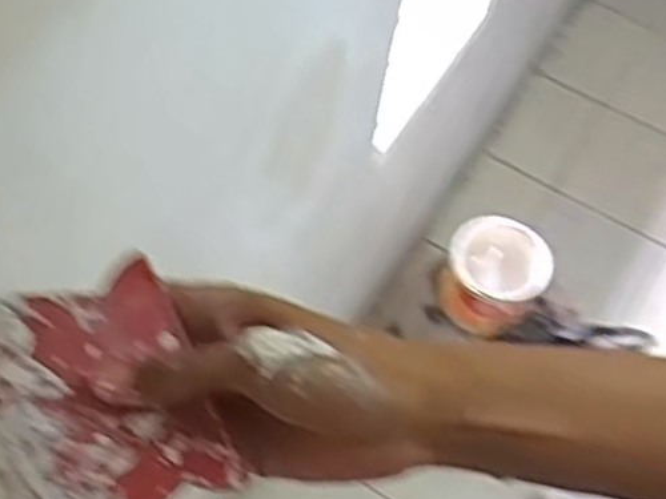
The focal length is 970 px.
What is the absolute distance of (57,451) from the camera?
368 mm

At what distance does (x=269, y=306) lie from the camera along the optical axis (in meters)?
0.39

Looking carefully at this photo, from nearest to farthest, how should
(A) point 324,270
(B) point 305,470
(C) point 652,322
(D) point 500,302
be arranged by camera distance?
(B) point 305,470
(A) point 324,270
(D) point 500,302
(C) point 652,322

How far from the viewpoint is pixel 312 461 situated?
0.40m

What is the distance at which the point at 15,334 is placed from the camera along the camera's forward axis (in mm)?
384

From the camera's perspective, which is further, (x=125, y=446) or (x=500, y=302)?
(x=500, y=302)

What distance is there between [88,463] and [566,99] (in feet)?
7.77

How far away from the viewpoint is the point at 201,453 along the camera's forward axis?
37.8cm

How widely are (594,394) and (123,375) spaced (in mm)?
191

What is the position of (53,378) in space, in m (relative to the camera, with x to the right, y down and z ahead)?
(-0.112, 0.052, 0.379)

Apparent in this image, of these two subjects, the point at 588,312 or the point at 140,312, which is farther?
the point at 588,312

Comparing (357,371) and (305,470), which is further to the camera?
(305,470)

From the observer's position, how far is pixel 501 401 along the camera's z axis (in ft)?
1.29

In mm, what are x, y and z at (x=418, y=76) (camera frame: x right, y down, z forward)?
(169, -346, 1980)

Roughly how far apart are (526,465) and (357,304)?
41.52 inches

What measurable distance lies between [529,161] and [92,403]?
7.261ft

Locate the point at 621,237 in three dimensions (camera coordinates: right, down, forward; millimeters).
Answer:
(714, -27, 2498)

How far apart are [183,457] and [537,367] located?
0.15 meters

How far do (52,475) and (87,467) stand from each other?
0.01 m

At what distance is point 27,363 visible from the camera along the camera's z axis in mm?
379

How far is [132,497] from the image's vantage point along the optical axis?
0.37m

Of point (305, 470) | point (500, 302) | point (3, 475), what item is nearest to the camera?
point (3, 475)

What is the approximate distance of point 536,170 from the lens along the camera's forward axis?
2.50m
